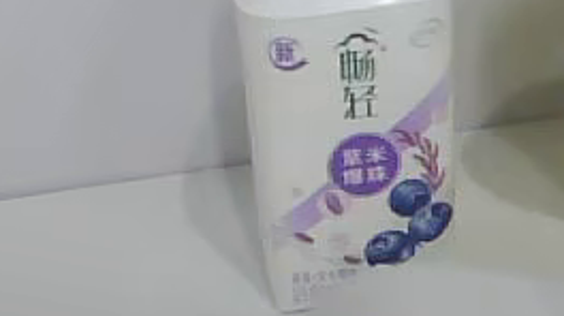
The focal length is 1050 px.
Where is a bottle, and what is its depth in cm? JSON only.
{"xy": [340, 1], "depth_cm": 26.5}
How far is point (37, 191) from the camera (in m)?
0.383
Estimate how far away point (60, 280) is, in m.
0.333
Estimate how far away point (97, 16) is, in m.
0.355
